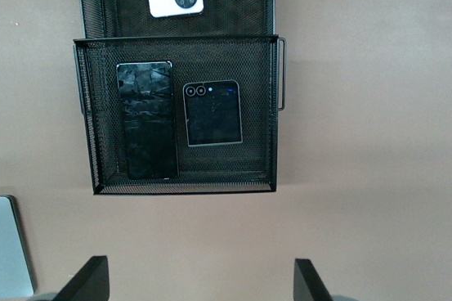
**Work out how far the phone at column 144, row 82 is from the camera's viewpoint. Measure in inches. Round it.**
Estimated at 16 in.

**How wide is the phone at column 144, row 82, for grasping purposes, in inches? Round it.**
I'd say 3 in.

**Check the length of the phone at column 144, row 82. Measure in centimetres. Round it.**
Estimated 15 cm.

